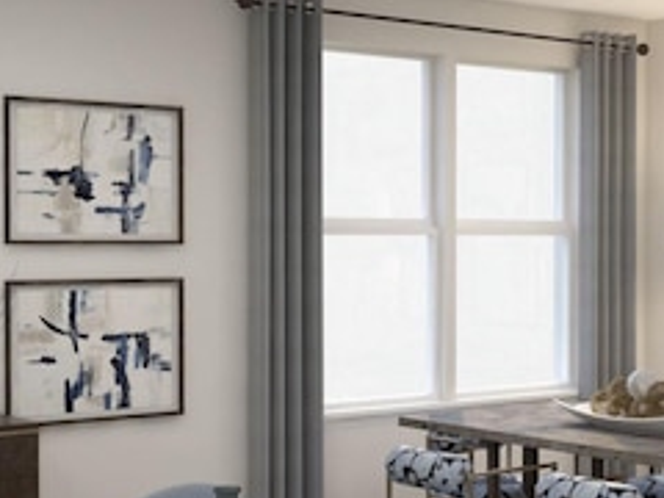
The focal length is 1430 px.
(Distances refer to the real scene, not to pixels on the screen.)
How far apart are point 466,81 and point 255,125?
55.8 inches

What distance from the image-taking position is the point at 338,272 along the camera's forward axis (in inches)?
269

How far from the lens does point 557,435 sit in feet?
17.6

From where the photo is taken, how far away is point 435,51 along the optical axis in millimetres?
7005

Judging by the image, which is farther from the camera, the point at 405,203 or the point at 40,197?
the point at 405,203

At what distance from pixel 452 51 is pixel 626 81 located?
1.16 m

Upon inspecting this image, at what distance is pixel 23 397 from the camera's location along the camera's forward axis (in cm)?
576

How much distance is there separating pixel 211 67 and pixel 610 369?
2818 millimetres

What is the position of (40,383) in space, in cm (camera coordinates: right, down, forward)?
(-118, 54, 580)

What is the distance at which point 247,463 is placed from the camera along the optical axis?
6346mm

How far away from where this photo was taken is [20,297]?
575 centimetres

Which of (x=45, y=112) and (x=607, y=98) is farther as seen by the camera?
(x=607, y=98)

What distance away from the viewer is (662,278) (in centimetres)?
783

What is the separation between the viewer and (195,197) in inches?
245

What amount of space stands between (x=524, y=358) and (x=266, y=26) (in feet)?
7.88

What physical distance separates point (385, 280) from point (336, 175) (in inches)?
22.9

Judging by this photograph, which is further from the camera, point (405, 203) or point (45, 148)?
point (405, 203)

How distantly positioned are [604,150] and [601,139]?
61 mm

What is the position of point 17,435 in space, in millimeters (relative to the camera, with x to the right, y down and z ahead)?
(-1167, 695, 5340)

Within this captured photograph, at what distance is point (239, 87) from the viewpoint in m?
6.35

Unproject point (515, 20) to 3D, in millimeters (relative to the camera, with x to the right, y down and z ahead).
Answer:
(944, -1169, 7316)
